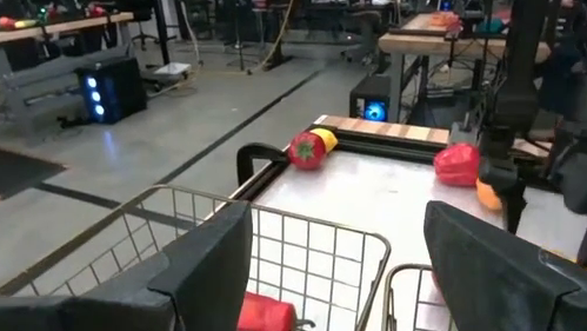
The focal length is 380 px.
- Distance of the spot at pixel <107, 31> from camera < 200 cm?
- nope
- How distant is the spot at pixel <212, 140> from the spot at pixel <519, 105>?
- roughly 268.4 cm
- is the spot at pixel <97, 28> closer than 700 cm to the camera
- yep
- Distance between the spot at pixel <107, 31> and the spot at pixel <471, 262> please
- roughly 415.3 cm
